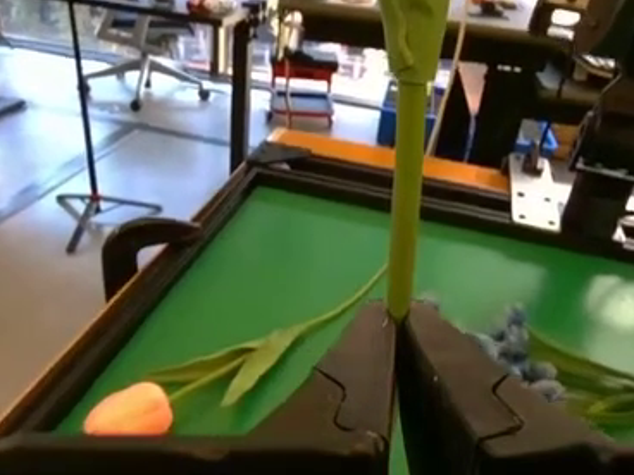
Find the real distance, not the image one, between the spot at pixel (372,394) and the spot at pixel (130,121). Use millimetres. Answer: Estimated: 3063 millimetres.
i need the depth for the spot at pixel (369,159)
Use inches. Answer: Looks like 27.7 inches.
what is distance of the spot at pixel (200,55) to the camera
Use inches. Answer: 131.4 inches.
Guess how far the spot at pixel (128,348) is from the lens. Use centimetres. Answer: About 40.2 centimetres from the camera.
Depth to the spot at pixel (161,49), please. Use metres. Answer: It's 3.194 metres away.
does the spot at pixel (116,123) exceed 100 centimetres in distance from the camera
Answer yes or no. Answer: yes
